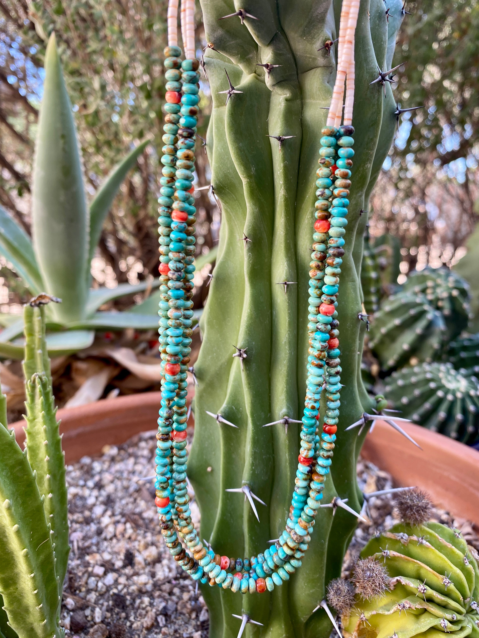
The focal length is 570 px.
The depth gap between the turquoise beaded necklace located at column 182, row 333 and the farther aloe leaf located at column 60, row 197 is 0.165 m.
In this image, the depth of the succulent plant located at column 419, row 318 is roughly 0.420 m.
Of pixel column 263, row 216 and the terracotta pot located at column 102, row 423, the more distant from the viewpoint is the terracotta pot located at column 102, row 423.
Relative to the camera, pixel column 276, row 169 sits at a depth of 0.228 m.
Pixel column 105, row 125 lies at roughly 0.470 m from the camera.
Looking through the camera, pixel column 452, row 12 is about 0.505 m away.
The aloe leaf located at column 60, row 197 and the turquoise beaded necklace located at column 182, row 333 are 0.215 m apart.
